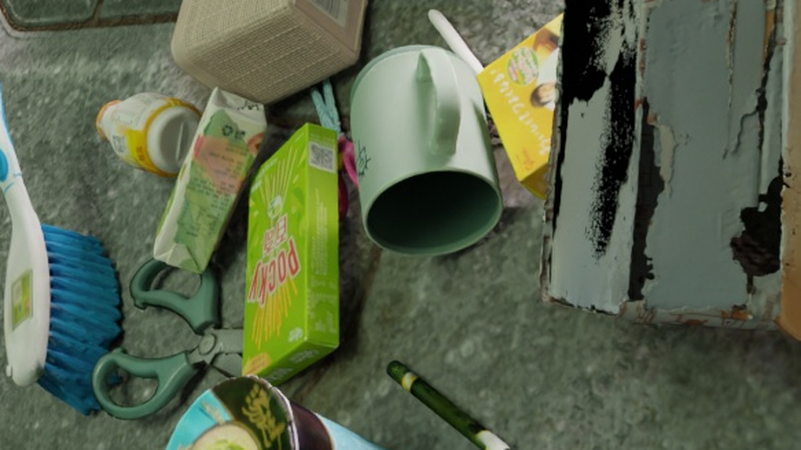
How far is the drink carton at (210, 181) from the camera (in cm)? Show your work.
Edges: (245, 97), (176, 268)
Real size: about 13.1 cm
Size in the image = sqrt((245 - 176)^2 + (268 - 97)^2) = 184 px
Focal length: about 1260 px
Distance = focal length * real size / size in the image = 1260 * 13.1 / 184 = 89.7 cm
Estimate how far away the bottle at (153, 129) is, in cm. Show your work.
Edges: (99, 109), (190, 145)
Real size: about 7.8 cm
Size in the image = sqrt((190 - 99)^2 + (145 - 109)^2) = 98 px
Distance = focal length * real size / size in the image = 1260 * 7.8 / 98 = 100.3 cm
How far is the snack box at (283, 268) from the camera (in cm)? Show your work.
Edges: (290, 136), (290, 378)
Real size: about 15.9 cm
Size in the image = 378 - 136 = 242 px
Distance = focal length * real size / size in the image = 1260 * 15.9 / 242 = 82.8 cm
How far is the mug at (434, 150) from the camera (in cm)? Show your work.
Edges: (406, 46), (439, 256)
Real size: about 12.5 cm
Size in the image = sqrt((439 - 406)^2 + (256 - 46)^2) = 213 px
Distance = focal length * real size / size in the image = 1260 * 12.5 / 213 = 73.9 cm
